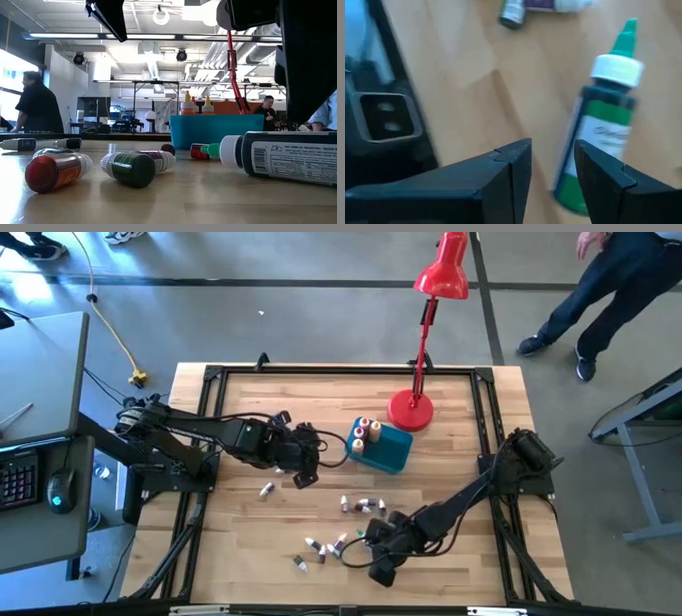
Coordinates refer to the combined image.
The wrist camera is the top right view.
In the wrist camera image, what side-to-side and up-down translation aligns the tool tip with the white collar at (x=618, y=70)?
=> Right 3.5 centimetres / up 3.8 centimetres
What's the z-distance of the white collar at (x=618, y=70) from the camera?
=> 11.2 centimetres
